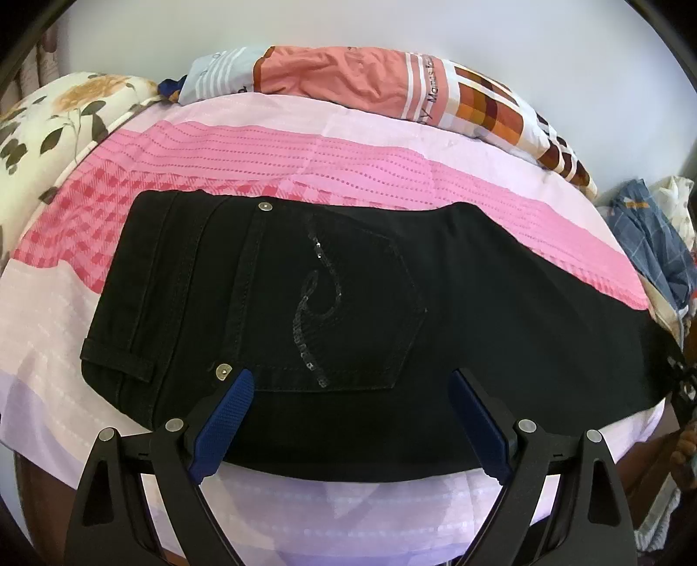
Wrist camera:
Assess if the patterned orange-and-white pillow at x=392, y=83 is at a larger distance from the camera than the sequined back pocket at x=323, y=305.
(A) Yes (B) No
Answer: (A)
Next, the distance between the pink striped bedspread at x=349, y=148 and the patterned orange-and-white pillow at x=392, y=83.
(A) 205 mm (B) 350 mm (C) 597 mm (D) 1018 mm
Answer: (A)
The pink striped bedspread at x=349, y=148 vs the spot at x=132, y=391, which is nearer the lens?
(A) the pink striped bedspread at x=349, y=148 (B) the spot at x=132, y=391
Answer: (B)
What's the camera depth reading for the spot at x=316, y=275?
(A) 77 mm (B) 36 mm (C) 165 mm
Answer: (C)
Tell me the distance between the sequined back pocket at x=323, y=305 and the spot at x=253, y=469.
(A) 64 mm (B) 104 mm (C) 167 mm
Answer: (B)
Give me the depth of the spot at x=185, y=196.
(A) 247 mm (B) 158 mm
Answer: (B)
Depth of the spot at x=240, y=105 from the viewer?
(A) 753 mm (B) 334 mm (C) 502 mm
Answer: (B)
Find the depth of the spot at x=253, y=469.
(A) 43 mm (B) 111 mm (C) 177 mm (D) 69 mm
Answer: (B)
